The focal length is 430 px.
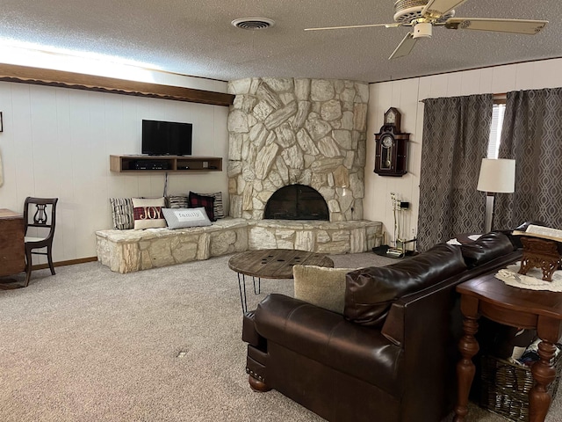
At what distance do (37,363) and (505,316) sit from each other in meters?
2.83

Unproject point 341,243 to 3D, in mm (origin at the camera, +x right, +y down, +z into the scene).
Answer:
(853, 467, 6078)

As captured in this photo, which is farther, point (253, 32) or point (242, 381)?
point (253, 32)

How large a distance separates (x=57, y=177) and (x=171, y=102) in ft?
5.90

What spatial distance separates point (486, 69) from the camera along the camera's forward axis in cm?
509

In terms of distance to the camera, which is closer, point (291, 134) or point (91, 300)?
point (91, 300)

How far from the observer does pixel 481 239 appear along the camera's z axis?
109 inches

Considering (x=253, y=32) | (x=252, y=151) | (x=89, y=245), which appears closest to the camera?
(x=253, y=32)

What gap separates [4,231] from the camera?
4176 mm

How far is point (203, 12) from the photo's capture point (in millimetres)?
3258

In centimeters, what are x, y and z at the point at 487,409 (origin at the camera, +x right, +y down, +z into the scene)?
(117, 112, 242)

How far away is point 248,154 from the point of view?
6.38m

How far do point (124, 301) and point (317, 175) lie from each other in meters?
3.41

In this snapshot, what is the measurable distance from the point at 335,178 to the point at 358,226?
2.68 ft

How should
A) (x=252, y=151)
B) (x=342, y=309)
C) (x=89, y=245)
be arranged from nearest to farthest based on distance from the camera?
1. (x=342, y=309)
2. (x=89, y=245)
3. (x=252, y=151)

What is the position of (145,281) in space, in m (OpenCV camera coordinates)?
(-1.46, 0.76, 4.63)

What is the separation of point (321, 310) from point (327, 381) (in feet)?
1.10

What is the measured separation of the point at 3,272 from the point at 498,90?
18.7ft

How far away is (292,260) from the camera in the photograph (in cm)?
378

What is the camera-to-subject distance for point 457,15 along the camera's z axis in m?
3.26

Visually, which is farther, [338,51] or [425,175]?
[425,175]

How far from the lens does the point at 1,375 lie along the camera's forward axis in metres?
2.68

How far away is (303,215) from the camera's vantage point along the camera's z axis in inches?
260
